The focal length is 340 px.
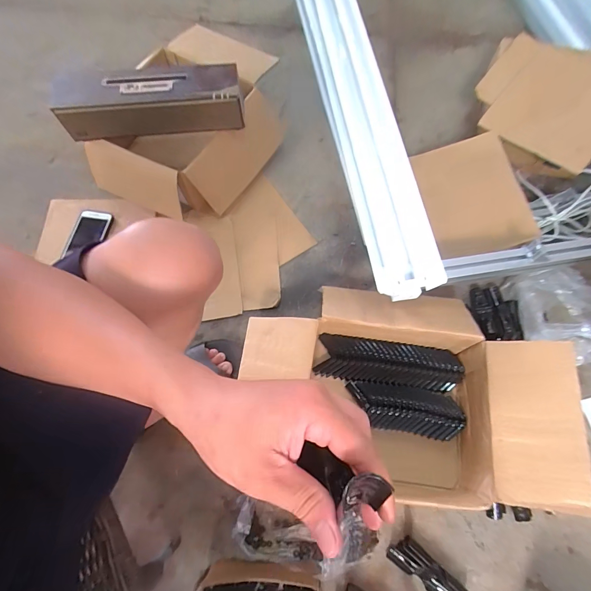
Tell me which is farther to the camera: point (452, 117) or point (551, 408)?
point (452, 117)

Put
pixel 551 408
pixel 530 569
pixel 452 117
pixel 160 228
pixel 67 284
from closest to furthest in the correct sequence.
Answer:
pixel 67 284
pixel 160 228
pixel 551 408
pixel 530 569
pixel 452 117

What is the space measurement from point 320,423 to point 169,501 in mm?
591

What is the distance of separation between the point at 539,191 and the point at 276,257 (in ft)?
2.58

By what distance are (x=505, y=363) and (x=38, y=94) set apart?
158.8 centimetres

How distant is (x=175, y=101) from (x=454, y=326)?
0.76 meters

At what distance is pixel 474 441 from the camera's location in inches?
25.60

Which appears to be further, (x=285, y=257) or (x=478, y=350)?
(x=285, y=257)

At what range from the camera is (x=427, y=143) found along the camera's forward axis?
102.7cm

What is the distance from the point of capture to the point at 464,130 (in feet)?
3.35

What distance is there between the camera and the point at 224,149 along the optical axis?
901 mm

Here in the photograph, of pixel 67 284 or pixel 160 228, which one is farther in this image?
pixel 160 228

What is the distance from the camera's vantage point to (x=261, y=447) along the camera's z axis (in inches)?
8.52

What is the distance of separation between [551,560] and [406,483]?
0.30m

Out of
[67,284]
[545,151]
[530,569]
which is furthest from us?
[545,151]

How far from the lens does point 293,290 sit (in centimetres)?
81.1

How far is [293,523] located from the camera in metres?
0.63

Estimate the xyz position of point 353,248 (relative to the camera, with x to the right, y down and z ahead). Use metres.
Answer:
(0.148, -0.117, 0.846)

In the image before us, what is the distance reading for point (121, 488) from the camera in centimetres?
68.0

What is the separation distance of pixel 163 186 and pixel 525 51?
107.0 centimetres

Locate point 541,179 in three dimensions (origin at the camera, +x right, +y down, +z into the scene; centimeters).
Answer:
(73.2, -34.5, 98.0)

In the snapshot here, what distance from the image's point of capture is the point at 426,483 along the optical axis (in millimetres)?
639

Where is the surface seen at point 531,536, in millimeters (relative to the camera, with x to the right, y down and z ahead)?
(447, 455, 611)
